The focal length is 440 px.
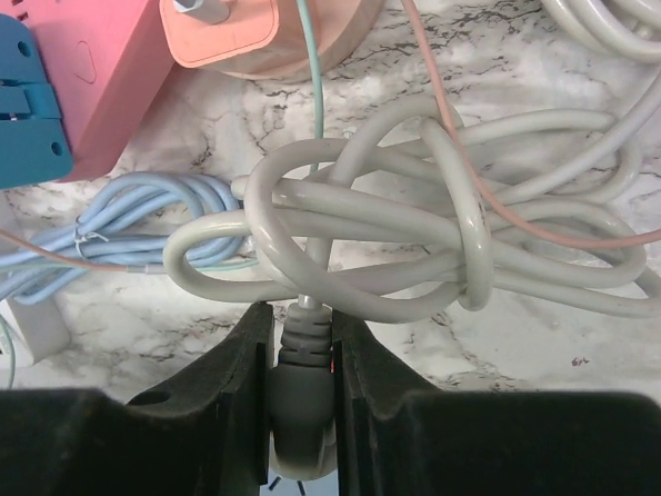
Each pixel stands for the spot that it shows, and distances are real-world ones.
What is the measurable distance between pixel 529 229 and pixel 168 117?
19.2cm

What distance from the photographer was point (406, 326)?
0.763ft

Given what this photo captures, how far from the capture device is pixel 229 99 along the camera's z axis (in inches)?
8.89

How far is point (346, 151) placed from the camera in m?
0.126

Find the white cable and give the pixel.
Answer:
(456,249)

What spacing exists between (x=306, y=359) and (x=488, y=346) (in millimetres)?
138

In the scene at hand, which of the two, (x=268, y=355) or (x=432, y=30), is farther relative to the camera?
(x=432, y=30)

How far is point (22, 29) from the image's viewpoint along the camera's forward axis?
0.575 feet

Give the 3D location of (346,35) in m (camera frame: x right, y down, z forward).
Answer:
(0.006, -0.086, 0.178)

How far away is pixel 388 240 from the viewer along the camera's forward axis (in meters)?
0.126

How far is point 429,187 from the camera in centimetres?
20.7

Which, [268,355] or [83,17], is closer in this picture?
[268,355]

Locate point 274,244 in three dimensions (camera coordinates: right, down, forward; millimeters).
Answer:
(-13, -1, 100)

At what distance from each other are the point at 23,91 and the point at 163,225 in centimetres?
10.3

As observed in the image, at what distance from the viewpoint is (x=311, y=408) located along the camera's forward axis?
4.34 inches

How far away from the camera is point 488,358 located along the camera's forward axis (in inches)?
8.79

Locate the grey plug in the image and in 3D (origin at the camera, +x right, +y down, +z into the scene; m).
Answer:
[303,405], at (-0.007, 0.040, 0.110)

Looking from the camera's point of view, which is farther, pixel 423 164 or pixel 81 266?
pixel 81 266

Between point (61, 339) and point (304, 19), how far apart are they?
29.7 cm
